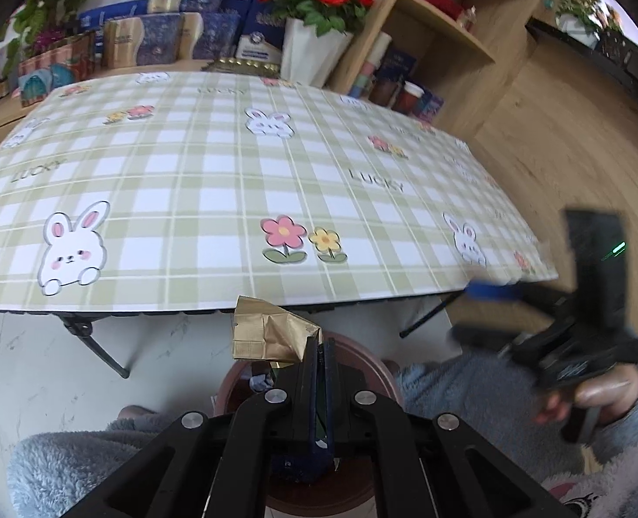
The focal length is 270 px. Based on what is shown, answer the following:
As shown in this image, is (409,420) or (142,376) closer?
(409,420)

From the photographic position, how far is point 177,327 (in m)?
0.60

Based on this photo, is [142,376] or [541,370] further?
[142,376]

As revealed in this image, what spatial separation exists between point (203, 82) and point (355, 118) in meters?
0.31

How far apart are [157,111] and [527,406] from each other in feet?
2.11

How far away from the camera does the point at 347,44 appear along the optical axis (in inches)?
21.20

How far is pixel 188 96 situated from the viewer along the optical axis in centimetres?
35.3

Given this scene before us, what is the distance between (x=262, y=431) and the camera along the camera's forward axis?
2.49 inches

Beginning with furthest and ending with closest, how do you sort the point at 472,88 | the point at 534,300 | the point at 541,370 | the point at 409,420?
1. the point at 472,88
2. the point at 534,300
3. the point at 541,370
4. the point at 409,420

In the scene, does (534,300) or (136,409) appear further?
(136,409)

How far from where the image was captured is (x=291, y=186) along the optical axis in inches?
11.23

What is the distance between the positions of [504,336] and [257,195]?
242 mm

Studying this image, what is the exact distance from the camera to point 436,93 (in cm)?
79.8

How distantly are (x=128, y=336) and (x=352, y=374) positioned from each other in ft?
2.22

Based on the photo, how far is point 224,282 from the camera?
192mm

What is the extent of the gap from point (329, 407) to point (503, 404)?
323 millimetres

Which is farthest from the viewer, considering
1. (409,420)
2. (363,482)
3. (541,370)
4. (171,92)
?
(171,92)

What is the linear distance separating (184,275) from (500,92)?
1039mm

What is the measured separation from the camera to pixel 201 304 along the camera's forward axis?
6.87 inches

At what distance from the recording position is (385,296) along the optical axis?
0.24m

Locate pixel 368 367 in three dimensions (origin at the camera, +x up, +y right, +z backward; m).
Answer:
(-0.159, 0.074, -0.369)

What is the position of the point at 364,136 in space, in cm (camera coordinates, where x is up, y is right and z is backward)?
(22.5, 8.3, -45.1)

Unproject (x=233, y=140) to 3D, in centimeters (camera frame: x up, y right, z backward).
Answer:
(15.1, -10.7, -30.5)
